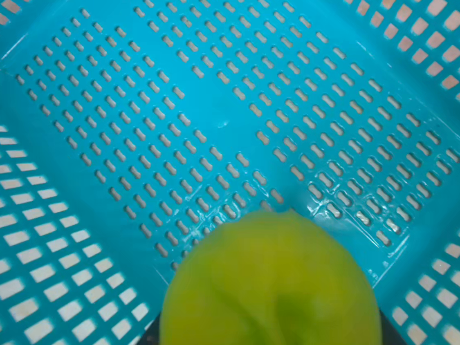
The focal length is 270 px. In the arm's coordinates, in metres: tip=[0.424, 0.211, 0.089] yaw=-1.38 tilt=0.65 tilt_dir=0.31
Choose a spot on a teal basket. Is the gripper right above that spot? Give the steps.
Teal basket: pixel (134, 75)
Spot straight below the gripper: (265, 301)
Gap right in the image ≈ -0.095 m
Gap up in the image ≈ 0.109 m
Image right, in the arm's axes = (cos(yaw), sin(yaw)) = (cos(-1.38), sin(-1.38)) = (0.190, -0.982)
Image up, in the arm's axes = (-sin(yaw), cos(yaw)) = (0.982, 0.190)
Move = gap right · image right + gap up · image up = -0.095 · (0.190, -0.982) + 0.109 · (0.982, 0.190) = (0.089, 0.114) m
New position = tip + move = (0.424, 0.211) + (0.089, 0.114) = (0.513, 0.325) m
Distance to move = √(0.089² + 0.114²) = 0.145 m
Lined up (within 0.02 m)? 0.145 ≥ 0.02, so no
